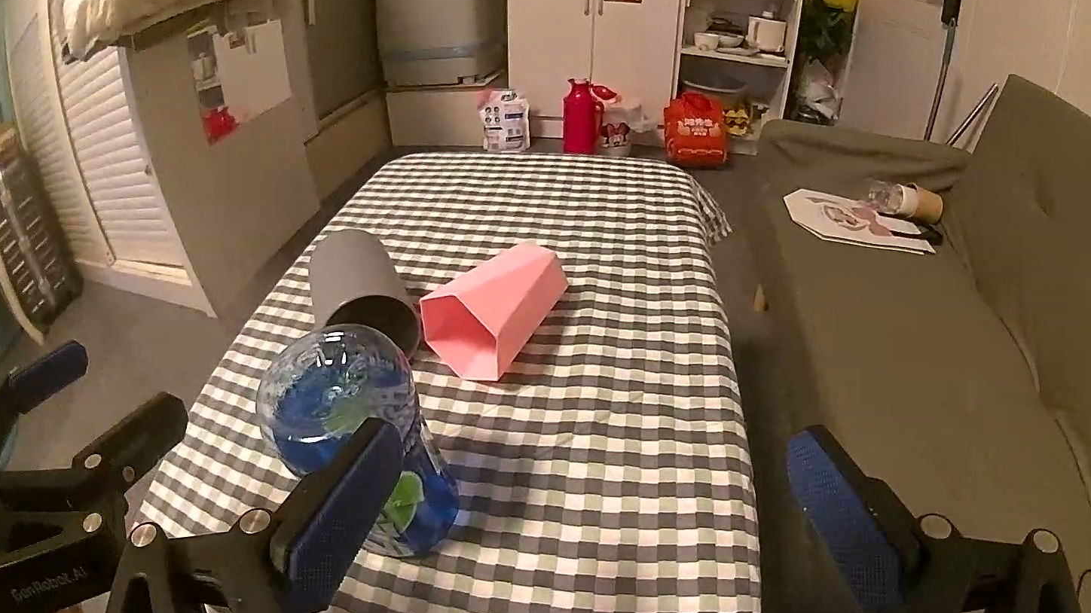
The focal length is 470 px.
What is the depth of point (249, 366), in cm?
28.6
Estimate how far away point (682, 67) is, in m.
1.86
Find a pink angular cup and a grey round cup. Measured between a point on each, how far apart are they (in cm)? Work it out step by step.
Pink angular cup: pixel (503, 298), depth ≈ 28.0 cm
Grey round cup: pixel (356, 285), depth ≈ 26.4 cm
Difference in the image plane ≈ 9.4 cm
Depth difference = 28.0 - 26.4 = 1.6 cm
Straight-line distance = √(difference in the image plane² + depth difference²) = √(9.4² + 1.6²) = 9.5 cm
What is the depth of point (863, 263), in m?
0.78
